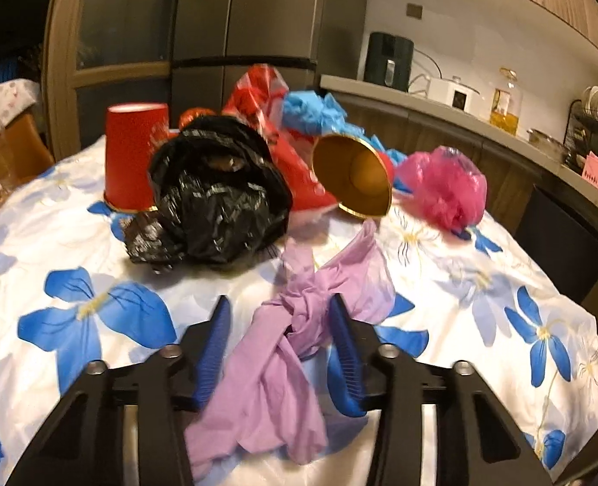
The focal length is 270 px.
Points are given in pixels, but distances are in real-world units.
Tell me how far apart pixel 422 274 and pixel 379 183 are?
0.082 metres

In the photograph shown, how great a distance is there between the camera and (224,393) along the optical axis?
8.3 centimetres

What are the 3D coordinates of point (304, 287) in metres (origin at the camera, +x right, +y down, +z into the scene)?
(0.003, 0.021, 0.125)

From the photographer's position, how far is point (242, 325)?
0.125 meters

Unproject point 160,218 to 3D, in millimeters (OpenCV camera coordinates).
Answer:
(-78, -14, 133)

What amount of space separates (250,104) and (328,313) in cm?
14.5

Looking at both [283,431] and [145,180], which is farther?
[145,180]

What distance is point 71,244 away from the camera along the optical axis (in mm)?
138

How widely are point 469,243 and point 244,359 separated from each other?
0.255 metres

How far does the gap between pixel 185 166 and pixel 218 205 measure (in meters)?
0.036

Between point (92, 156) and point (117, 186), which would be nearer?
point (117, 186)

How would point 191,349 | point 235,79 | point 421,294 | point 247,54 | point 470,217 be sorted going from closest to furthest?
point 191,349, point 421,294, point 470,217, point 247,54, point 235,79

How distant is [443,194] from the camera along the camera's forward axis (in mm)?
235

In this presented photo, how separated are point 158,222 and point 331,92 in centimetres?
95.1

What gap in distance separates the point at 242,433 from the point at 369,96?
3.240 ft

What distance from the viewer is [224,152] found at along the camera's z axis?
0.143m

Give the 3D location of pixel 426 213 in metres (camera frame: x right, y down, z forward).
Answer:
(0.138, -0.031, 0.260)

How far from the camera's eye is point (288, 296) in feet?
0.398

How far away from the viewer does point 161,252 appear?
0.421 feet

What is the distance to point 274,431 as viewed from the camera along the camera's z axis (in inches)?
3.14

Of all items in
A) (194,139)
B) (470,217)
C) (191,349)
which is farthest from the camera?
(470,217)

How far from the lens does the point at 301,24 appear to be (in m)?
0.665

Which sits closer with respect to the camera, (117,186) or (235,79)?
(117,186)
